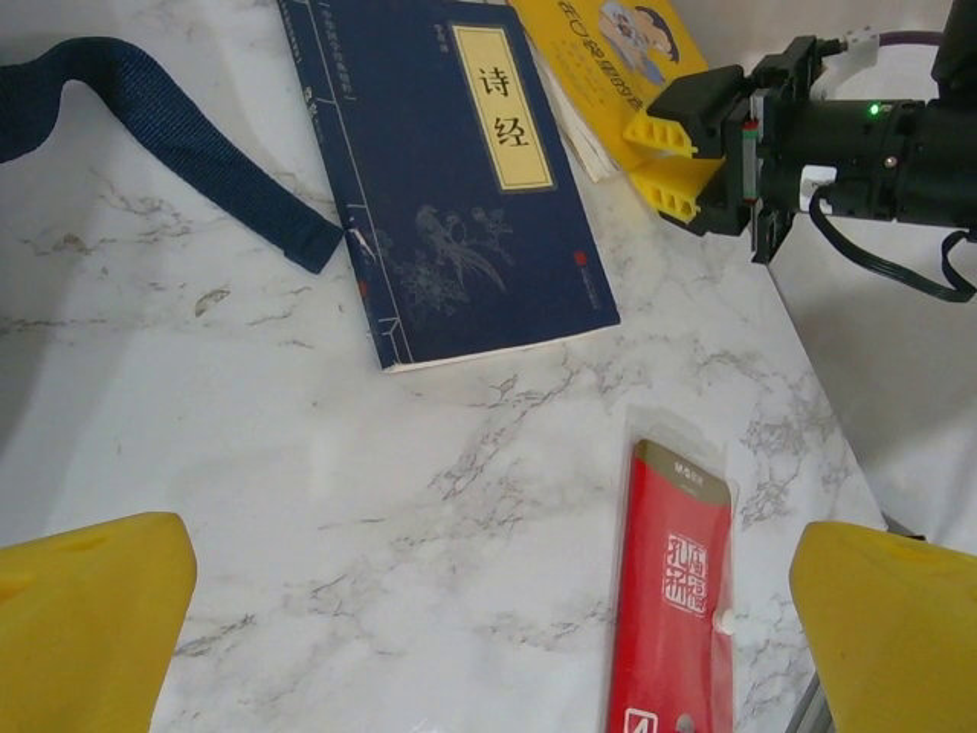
If someone wants the gripper to back off from the red packet @ (673, 655), which way, left or right, should they move it in the camera's view?
left
If the arm must grab whichever item is horizontally nearer the right edge of the image, which does it take, the navy-blue booklet or the red packet @ (673, 655)?
the red packet
Rotate this image 180 degrees: would the red packet @ (673, 655) then appear higher than the navy-blue booklet?
yes
